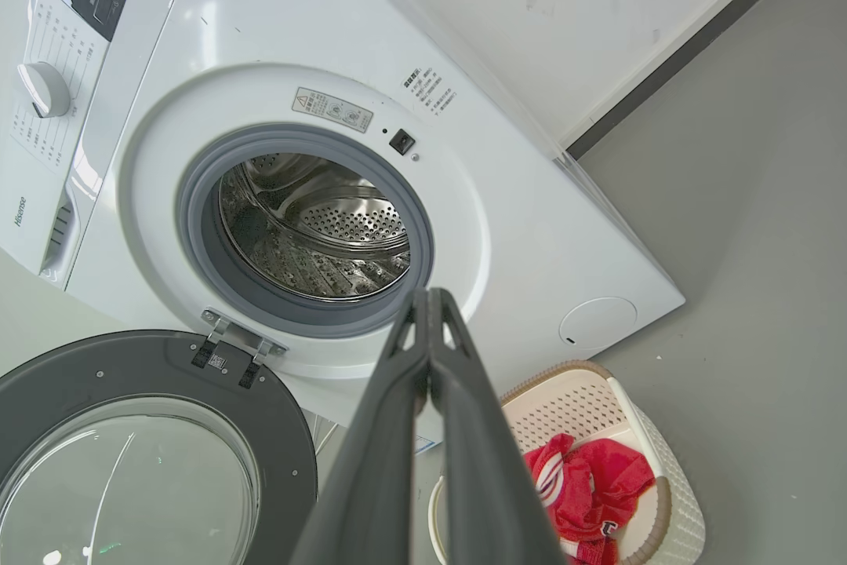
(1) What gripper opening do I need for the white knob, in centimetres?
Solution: 3.8
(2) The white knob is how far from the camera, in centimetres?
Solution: 38.4
